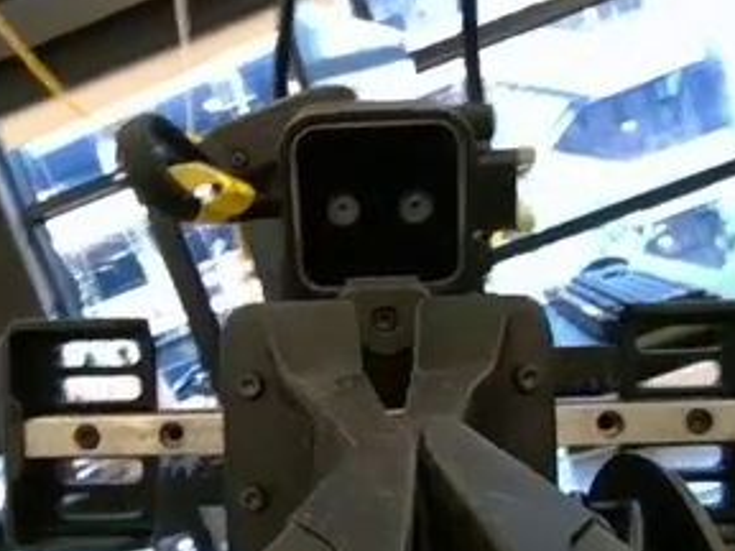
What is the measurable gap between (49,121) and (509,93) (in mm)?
1838

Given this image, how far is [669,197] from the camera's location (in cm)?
338.9

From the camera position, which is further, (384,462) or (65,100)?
(65,100)

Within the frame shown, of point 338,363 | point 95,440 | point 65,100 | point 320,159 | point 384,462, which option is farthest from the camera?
point 65,100

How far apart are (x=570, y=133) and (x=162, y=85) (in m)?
1.636

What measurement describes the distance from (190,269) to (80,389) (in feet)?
3.250

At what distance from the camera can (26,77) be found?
3241 millimetres

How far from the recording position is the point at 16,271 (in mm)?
3234

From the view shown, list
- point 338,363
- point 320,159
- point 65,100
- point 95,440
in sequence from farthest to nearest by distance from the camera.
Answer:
point 65,100 > point 320,159 > point 95,440 > point 338,363

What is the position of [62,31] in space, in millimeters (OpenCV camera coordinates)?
(-1186, -943, 3185)

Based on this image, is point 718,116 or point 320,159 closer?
point 320,159

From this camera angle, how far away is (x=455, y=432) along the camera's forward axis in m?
0.098

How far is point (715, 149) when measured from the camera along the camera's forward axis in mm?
3389

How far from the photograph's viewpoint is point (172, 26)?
3249mm

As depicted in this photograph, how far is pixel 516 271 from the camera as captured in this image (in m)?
3.409

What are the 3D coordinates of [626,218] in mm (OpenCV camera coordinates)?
(1034, -226, 3395)

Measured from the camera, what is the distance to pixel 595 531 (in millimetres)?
71

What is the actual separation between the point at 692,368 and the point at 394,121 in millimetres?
96

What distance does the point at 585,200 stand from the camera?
3.410 metres

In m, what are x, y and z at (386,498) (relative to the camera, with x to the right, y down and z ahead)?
(0.002, 0.021, 0.078)

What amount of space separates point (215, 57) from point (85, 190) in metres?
0.741

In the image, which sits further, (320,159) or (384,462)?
(320,159)

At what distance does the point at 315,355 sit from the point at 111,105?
331.3 centimetres
